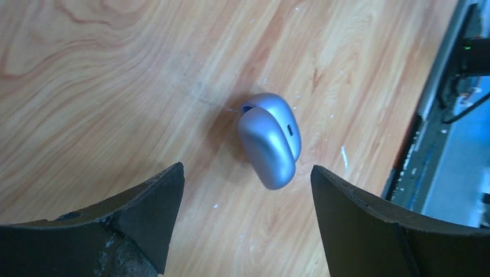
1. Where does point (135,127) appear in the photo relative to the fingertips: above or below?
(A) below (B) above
B
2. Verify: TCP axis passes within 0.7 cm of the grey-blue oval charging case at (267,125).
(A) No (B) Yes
A
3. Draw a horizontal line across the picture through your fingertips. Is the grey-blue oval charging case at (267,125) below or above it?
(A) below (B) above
B
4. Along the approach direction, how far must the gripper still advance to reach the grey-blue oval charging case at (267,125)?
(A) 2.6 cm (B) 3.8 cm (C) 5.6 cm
A
